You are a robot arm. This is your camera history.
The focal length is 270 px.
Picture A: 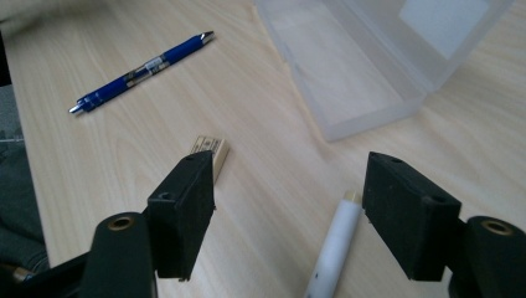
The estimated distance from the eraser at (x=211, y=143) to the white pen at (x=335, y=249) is 10.3 centimetres.
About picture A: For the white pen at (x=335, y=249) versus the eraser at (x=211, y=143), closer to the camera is the white pen.
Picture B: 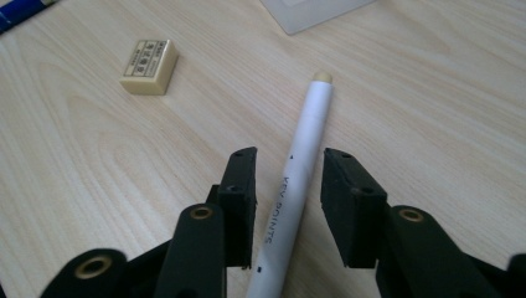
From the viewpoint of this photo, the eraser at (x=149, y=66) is 15.0 centimetres away.
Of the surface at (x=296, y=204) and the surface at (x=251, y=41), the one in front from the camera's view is the surface at (x=296, y=204).
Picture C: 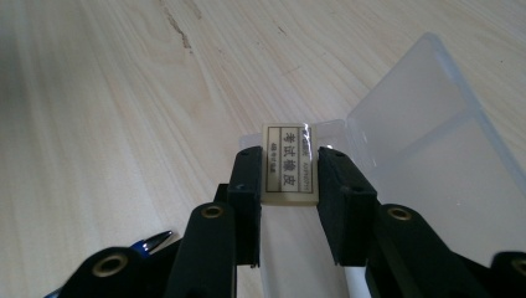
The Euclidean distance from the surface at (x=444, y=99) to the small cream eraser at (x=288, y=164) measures 7.7 centimetres.
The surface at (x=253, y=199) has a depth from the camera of 6.7 centimetres.
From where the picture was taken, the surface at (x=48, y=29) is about 25.4 centimetres away.
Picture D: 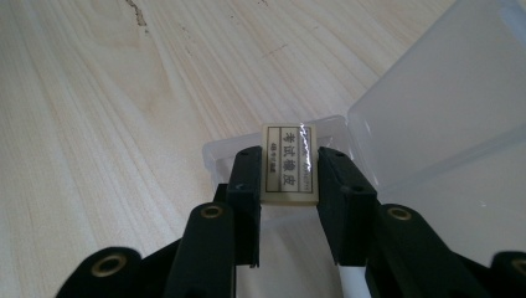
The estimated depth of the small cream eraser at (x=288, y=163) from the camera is 8.8 centimetres.
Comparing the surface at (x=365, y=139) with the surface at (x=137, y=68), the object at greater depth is the surface at (x=137, y=68).
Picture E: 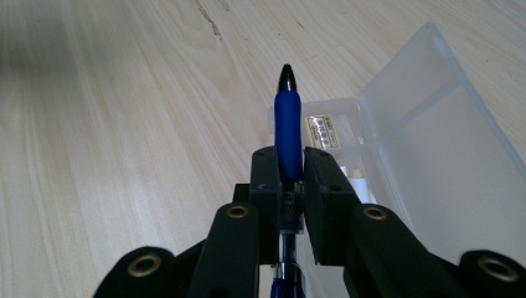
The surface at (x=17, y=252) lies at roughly 17.6 centimetres from the camera.
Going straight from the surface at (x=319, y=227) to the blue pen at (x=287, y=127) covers 3.6 centimetres.
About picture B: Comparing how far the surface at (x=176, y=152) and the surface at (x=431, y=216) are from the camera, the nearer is the surface at (x=431, y=216).
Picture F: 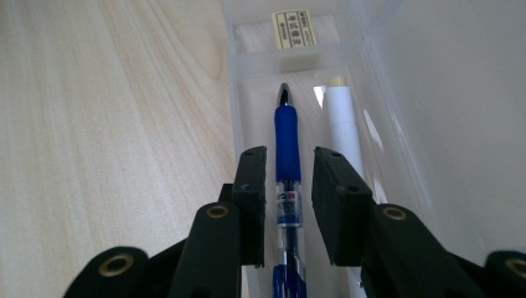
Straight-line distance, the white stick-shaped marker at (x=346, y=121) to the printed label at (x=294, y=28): 6.3 centimetres.
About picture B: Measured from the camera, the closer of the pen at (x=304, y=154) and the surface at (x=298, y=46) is the pen at (x=304, y=154).
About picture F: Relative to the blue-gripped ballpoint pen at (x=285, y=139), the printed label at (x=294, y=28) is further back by 2.2 centimetres.
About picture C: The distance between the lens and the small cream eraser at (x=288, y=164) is 9.0 centimetres.
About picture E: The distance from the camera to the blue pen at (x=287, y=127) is 9.3 centimetres.
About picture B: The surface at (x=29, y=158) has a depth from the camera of 14.4 centimetres.
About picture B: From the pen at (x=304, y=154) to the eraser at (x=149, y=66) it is 10.0 centimetres.
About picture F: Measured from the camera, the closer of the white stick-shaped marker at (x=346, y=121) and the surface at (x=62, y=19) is the white stick-shaped marker at (x=346, y=121).
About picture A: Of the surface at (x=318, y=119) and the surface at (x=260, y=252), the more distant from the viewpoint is the surface at (x=318, y=119).
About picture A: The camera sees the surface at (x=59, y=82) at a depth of 26.8 centimetres.
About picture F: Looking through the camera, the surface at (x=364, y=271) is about 7.1 centimetres away.
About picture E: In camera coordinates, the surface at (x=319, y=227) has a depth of 7.2 centimetres.
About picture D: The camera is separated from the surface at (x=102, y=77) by 17.1 centimetres.
